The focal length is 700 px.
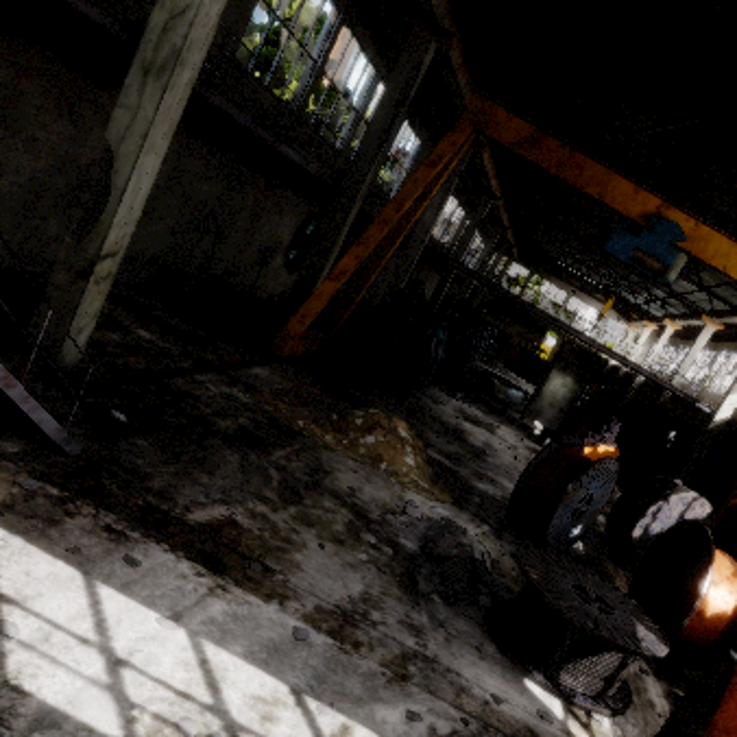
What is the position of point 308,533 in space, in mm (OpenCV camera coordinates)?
(-671, 1982, 8264)

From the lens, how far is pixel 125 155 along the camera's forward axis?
9.03m

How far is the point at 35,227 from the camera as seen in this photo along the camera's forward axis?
42.4 ft

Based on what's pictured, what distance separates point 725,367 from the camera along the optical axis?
122 ft

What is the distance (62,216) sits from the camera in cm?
1336

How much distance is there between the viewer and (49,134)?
40.1 ft

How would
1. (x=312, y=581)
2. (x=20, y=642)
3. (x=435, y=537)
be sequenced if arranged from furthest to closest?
(x=435, y=537)
(x=312, y=581)
(x=20, y=642)

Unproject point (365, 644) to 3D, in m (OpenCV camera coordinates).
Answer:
(-0.02, 2.65, 6.44)

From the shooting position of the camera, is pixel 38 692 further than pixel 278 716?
No

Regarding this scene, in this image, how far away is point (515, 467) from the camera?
17.6 metres

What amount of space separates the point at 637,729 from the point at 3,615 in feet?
20.9

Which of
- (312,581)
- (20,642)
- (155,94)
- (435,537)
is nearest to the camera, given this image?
(20,642)

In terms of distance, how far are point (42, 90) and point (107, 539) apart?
7.99 meters

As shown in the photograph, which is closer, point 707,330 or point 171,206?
point 171,206

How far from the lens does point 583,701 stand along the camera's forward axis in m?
7.11

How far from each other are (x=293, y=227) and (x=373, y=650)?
17.7m

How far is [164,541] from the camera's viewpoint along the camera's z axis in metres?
6.71

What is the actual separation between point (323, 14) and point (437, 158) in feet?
68.4

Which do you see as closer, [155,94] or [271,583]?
[271,583]

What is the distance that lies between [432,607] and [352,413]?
5459 mm

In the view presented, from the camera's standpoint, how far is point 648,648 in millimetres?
7107

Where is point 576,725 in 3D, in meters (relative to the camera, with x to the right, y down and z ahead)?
(2.18, 3.75, 6.64)

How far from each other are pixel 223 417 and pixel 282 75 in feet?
83.2
